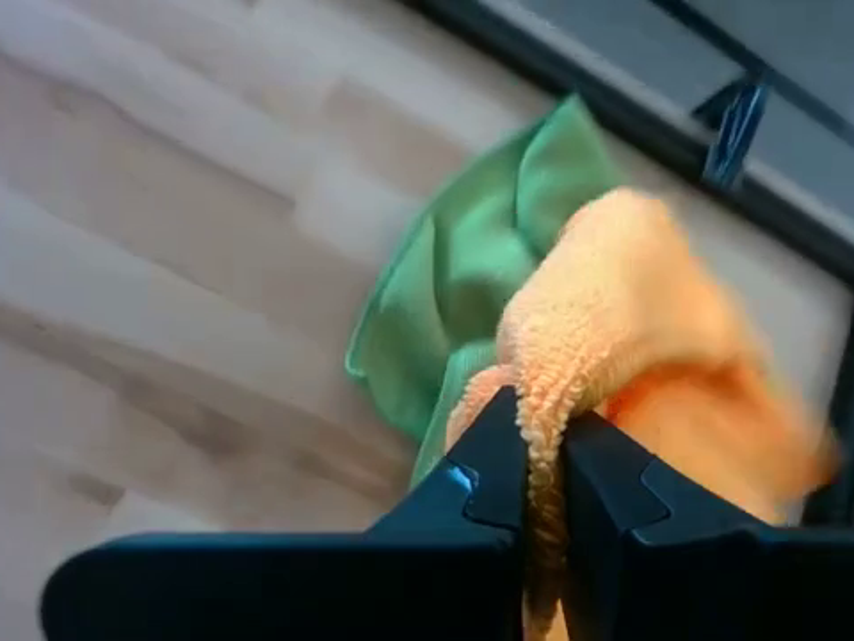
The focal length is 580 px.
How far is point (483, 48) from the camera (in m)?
0.32
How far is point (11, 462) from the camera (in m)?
0.23
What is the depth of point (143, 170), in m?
0.26
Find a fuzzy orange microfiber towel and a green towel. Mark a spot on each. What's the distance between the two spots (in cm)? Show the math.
Fuzzy orange microfiber towel: at (625, 339), depth: about 11.5 cm
Green towel: at (479, 239), depth: about 29.2 cm
Offset across the image: about 5.4 cm
Depth offset = 29.2 - 11.5 = 17.7 cm
Straight-line distance = sqrt(offset across the image^2 + depth offset^2) = sqrt(5.4^2 + 17.7^2) = 18.5 cm
